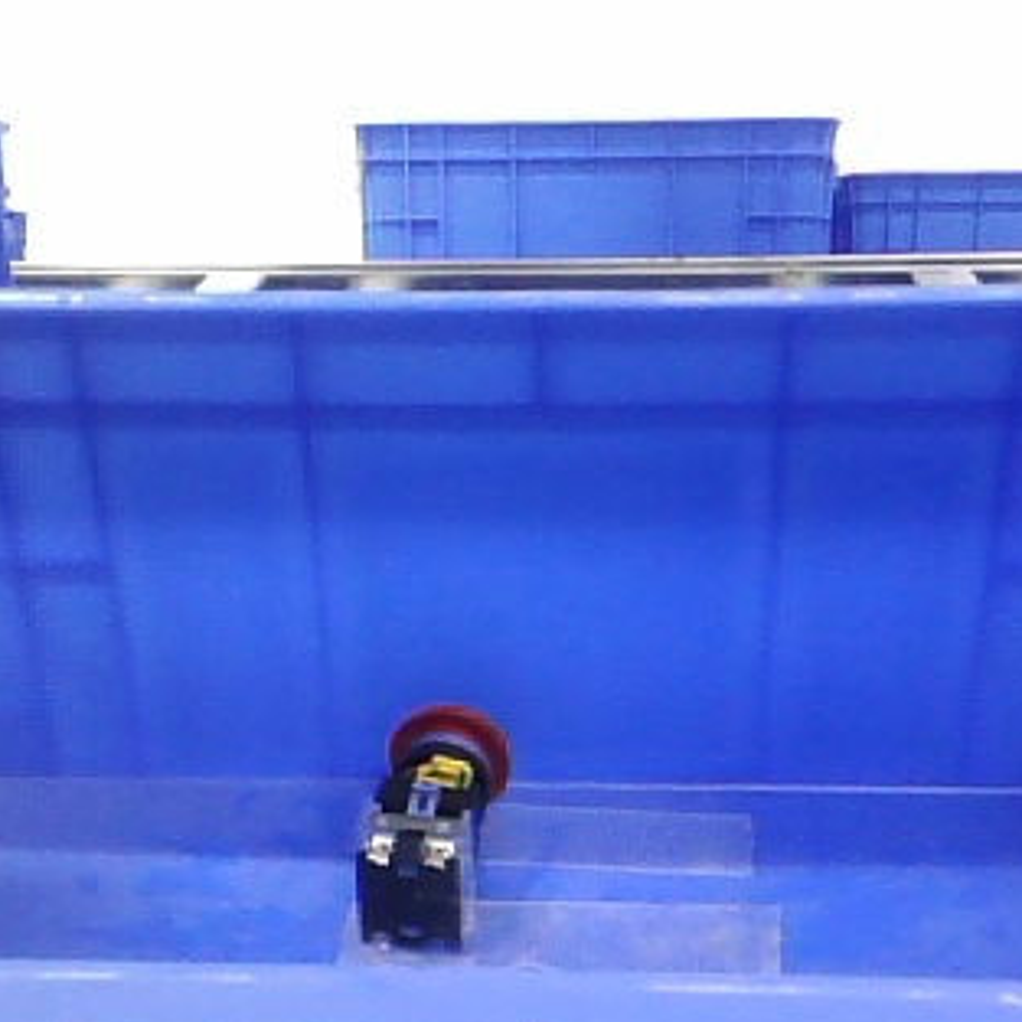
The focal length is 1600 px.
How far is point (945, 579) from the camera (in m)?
0.48
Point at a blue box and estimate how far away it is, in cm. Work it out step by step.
Location: (599, 187)
Endpoints: (364, 192), (831, 186)
Size in the image = √((831 − 364)² + (192 − 186)²) = 467 px
Actual size ≈ 41.7 cm
Distance from the camera = focal length × actual size ÷ size in the image = 1600 × 41.7 ÷ 467 = 142.9 cm
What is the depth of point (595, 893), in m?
0.48
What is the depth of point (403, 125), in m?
1.44
